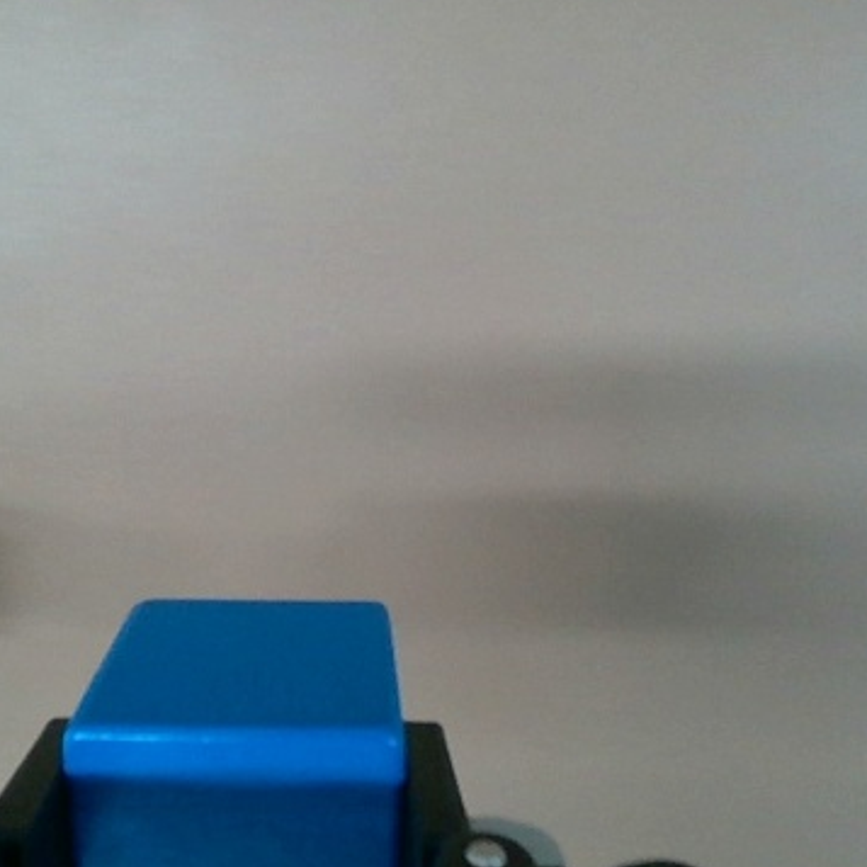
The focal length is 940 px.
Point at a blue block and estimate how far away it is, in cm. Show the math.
Position in the image: (234, 795)
Opposite edges: (71, 806), (404, 806)
Span in the image = 404 - 71 = 333 px
True span: about 4.9 cm
Distance = focal length * true span / span in the image = 940 * 4.9 / 333 = 13.8 cm
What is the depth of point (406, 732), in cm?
14.5
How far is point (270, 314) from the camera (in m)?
0.400
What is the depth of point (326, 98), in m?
0.379
